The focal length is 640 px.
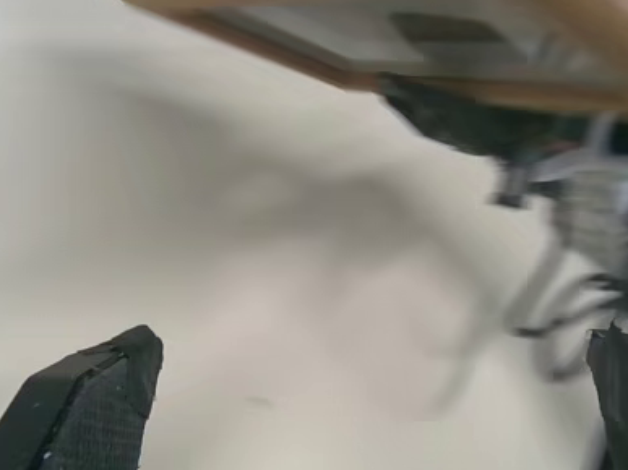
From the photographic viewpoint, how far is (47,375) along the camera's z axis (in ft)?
0.248

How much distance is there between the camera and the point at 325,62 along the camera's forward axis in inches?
10.29

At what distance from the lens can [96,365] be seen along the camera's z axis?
80 mm

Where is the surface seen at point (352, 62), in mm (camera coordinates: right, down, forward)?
(15, -65, 248)

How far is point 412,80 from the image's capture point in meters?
0.241

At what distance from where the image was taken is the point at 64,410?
0.226ft

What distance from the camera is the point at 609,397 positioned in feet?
0.313

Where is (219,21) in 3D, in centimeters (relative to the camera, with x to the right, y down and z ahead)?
(-3.0, -6.8, 21.2)

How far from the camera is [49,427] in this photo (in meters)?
0.066

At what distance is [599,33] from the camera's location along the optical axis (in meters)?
0.134

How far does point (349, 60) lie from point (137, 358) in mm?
182

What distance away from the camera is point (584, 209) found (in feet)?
1.006

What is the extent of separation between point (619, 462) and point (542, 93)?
0.129 metres

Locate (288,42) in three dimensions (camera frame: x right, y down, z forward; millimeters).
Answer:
(-9, -68, 235)
